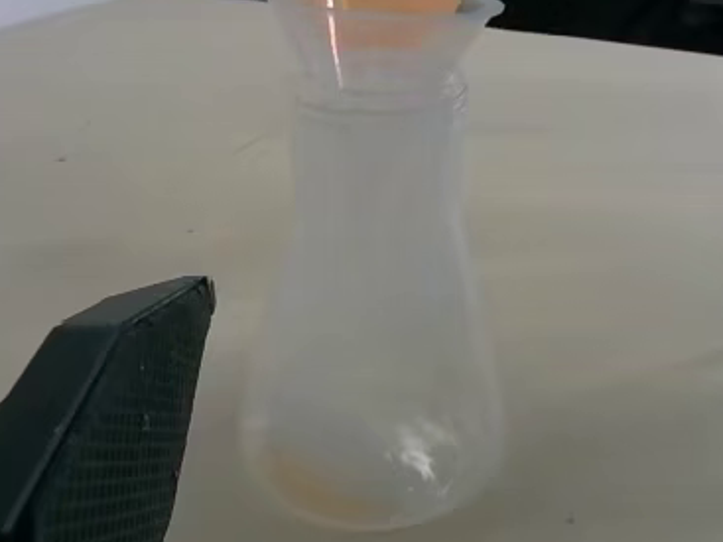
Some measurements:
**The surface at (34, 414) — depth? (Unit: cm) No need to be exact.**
7 cm

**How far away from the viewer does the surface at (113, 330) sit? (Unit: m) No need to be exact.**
0.08 m

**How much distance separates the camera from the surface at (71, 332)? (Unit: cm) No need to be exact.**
8 cm

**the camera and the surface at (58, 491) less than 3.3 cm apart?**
no

